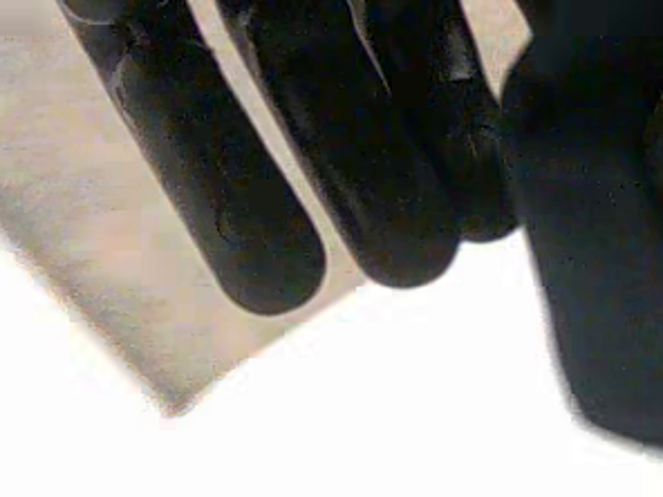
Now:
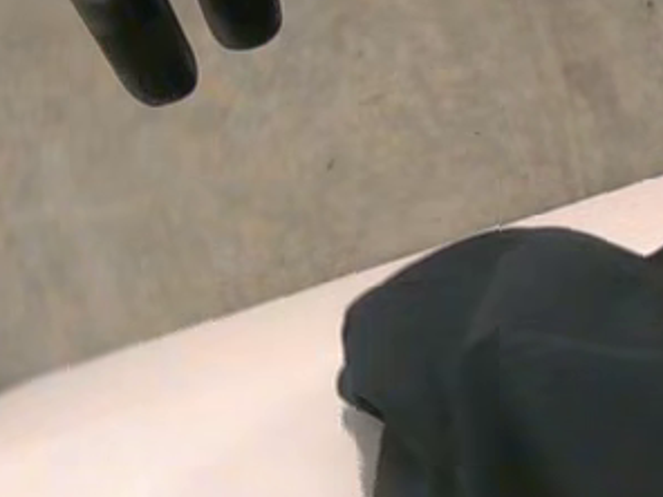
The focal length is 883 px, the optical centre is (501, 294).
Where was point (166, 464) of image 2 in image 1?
[385, 457]
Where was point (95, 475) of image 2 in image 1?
[311, 482]
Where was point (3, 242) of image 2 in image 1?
[154, 241]
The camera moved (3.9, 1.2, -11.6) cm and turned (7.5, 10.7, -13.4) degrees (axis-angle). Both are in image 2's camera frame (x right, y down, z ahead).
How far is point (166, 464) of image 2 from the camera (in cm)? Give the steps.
Match in image 1: (385, 457)
Lens distortion: small
Corrected for the turn = (385, 457) rotated by (-7.5, -10.7, 13.4) degrees = (153, 536)
Parallax in y = 536 - 464 = 72 px
Pixels from centre = 536 - 294 = 242 px
Depth = (focal length · move down - pixels from centre · move ahead) / parallax = (883 · 1.2 - 242 · (-11.6)) / 72 = (1059.6 - (-2807.2)) / 72 = 3866.8 / 72 = 53.7 cm
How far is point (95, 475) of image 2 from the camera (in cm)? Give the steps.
Match in image 1: (311, 482)
Lens distortion: small
Corrected for the turn = (311, 482) rotated by (-7.5, -10.7, 13.4) degrees = (62, 548)
Parallax in y = 548 - 475 = 73 px
Pixels from centre = 548 - 294 = 254 px
Depth = (focal length · move down - pixels from centre · move ahead) / parallax = (883 · 1.2 - 254 · (-11.6)) / 73 = (1059.6 - (-2946.4)) / 73 = 4006 / 73 = 54.9 cm
